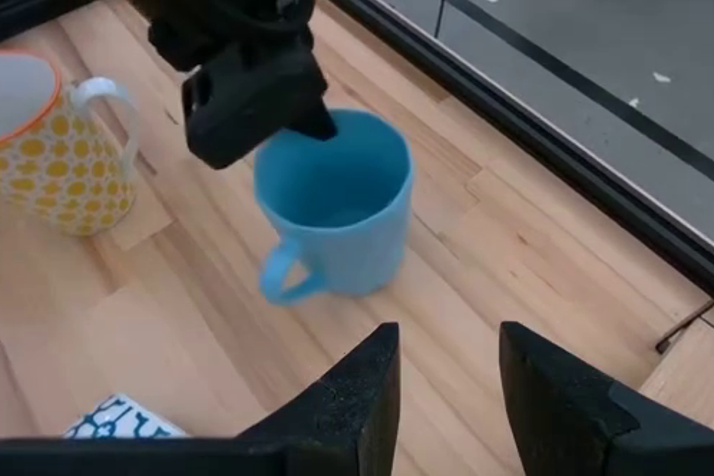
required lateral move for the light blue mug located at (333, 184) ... Left.
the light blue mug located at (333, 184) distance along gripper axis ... 21.2 centimeters.
